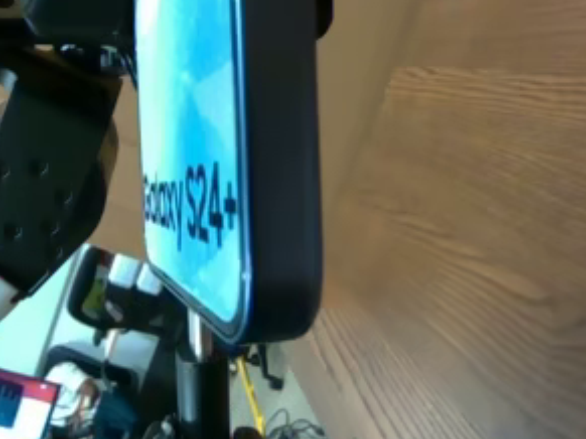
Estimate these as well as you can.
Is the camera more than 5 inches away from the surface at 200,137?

No.

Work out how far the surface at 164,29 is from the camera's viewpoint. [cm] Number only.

9.2

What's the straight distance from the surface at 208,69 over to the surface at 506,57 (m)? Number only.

0.641

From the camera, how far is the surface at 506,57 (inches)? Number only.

25.8

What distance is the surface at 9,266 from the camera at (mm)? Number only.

250

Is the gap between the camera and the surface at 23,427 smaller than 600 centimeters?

Yes.

